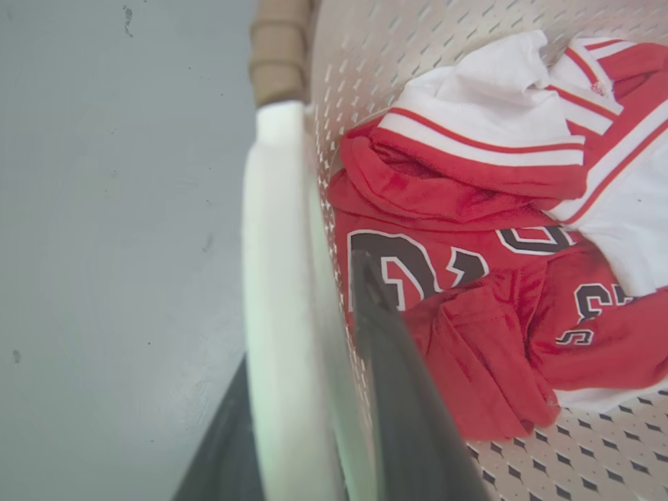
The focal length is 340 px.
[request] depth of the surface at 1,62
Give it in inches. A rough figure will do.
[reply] Looks like 16 inches.
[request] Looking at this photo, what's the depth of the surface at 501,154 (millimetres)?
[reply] Close to 199 millimetres.
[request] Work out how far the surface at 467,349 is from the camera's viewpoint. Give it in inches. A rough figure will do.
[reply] About 8 inches.
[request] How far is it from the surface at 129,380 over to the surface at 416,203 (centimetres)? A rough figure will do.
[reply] Around 37 centimetres.
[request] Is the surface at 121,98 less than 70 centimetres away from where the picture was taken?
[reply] Yes
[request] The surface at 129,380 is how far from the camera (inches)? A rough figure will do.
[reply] Looks like 15 inches.
